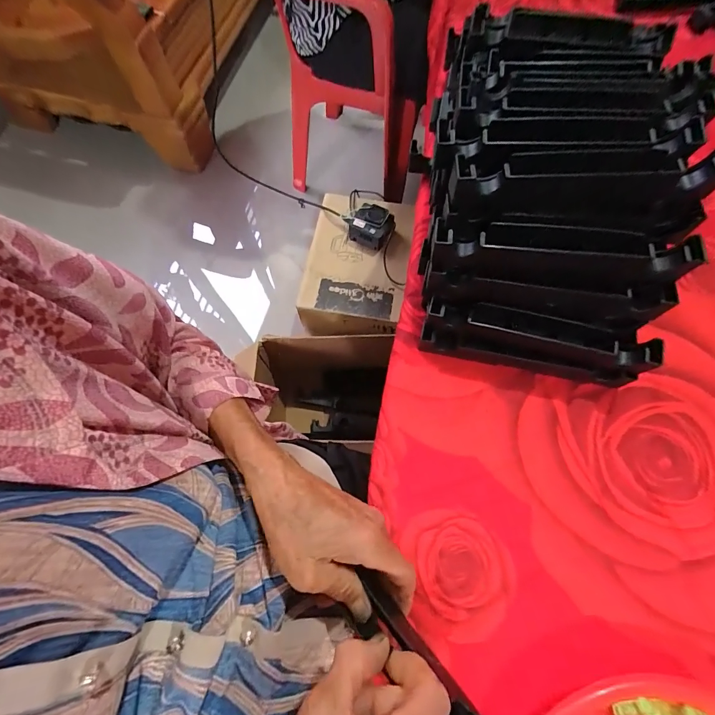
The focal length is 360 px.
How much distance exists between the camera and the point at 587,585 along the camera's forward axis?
29.3cm

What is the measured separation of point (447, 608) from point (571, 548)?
11.8cm

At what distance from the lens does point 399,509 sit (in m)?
0.315

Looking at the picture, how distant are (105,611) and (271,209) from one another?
4.492 feet

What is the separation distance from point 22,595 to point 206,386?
0.180 metres

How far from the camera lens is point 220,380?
321mm

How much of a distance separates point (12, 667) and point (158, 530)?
0.242 feet

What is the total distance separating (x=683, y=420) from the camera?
34.4cm

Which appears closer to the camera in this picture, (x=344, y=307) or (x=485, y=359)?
(x=485, y=359)

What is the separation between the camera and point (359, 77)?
98.5cm

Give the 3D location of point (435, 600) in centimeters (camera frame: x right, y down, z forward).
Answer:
(6.2, 19.3, 28.6)

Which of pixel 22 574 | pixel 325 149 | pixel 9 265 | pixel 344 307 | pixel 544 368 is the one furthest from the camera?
pixel 325 149

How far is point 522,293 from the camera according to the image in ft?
1.030

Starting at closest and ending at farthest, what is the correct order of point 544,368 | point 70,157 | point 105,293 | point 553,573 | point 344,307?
point 105,293 → point 553,573 → point 544,368 → point 344,307 → point 70,157

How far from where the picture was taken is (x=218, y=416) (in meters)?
0.294

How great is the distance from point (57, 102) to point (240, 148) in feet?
1.725

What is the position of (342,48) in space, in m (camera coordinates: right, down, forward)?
(-0.036, -0.730, 0.849)

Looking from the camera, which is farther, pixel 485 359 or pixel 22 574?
pixel 485 359

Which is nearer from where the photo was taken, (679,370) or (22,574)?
(22,574)

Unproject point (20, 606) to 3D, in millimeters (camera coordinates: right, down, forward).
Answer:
(-136, 100, 145)

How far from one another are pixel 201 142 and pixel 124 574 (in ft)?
4.057

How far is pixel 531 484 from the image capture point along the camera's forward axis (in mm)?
328

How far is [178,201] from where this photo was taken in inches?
49.43
